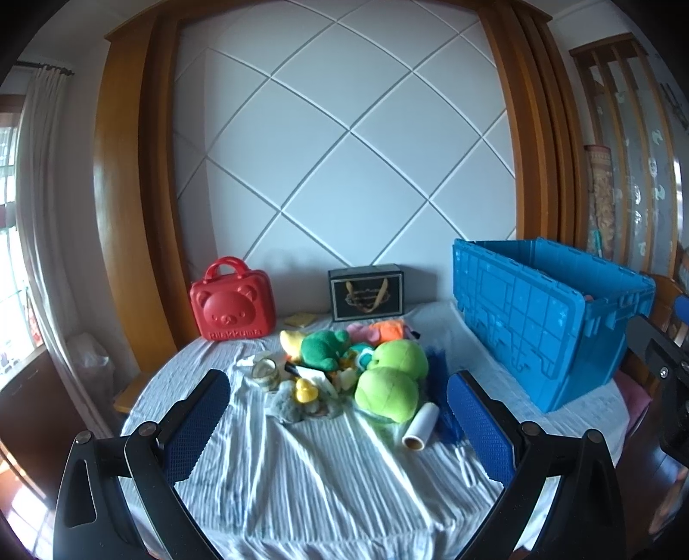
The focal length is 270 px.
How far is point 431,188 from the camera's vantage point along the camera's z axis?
3.251ft

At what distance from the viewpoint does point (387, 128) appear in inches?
35.51

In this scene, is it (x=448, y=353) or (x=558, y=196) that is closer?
(x=448, y=353)

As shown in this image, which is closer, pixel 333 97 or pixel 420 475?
pixel 420 475

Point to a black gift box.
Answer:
(366, 292)

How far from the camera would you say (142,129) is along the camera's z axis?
70.8 cm

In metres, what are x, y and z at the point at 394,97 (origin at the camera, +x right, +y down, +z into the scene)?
(0.225, -0.804, 0.853)

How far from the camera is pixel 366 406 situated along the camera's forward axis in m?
0.511

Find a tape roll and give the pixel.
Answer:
(266, 374)

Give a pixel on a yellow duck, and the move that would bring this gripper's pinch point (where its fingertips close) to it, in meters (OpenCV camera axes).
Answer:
(305, 391), offset (-0.073, 0.170, 0.403)

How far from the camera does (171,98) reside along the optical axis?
732mm

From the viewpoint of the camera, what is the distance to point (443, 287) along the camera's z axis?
1.136 metres

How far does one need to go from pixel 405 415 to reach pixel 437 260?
77.5 cm

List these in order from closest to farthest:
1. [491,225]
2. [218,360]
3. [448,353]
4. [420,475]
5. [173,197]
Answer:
[420,475] → [448,353] → [218,360] → [173,197] → [491,225]

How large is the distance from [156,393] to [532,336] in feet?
3.272

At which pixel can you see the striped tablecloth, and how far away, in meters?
(310, 483), 0.391 meters

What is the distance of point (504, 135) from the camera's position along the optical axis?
0.901 meters

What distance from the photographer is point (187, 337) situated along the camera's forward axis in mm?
1044

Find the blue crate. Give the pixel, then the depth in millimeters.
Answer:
(543, 310), 399 millimeters

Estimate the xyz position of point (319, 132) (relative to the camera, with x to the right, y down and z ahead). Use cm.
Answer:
(-7.8, -63.1, 89.8)

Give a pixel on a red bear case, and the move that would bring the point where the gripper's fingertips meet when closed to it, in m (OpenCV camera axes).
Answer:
(233, 304), offset (-0.363, -0.001, 0.726)

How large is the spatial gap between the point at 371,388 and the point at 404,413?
86 mm

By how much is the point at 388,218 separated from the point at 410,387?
71.8 centimetres
